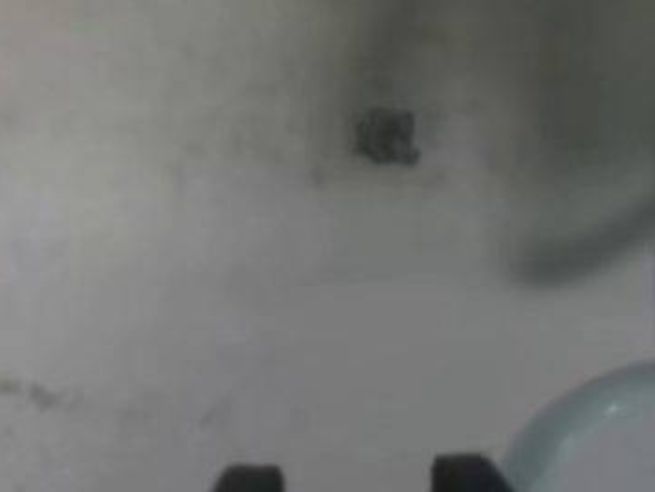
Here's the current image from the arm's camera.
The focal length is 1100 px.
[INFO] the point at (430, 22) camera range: 146 mm.
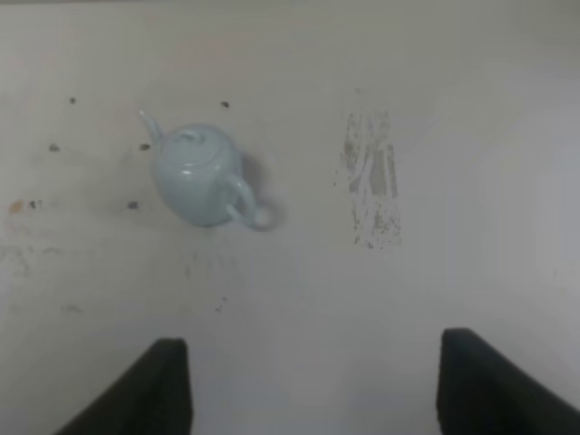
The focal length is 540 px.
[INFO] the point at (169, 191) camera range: 416 mm.
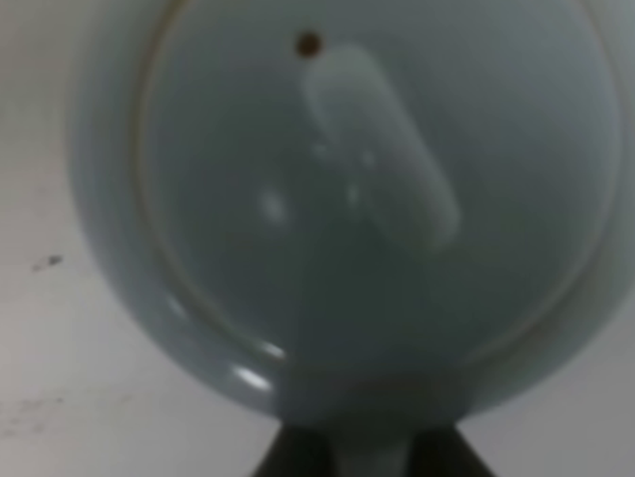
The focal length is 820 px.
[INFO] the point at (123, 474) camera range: 532 mm.
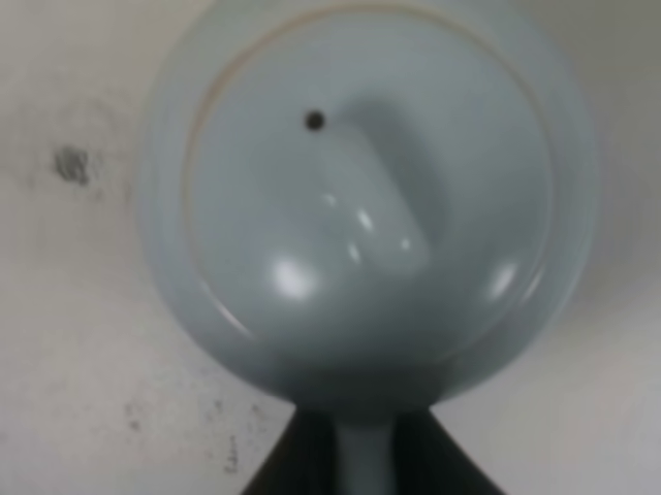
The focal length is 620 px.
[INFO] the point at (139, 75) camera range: 157 mm.
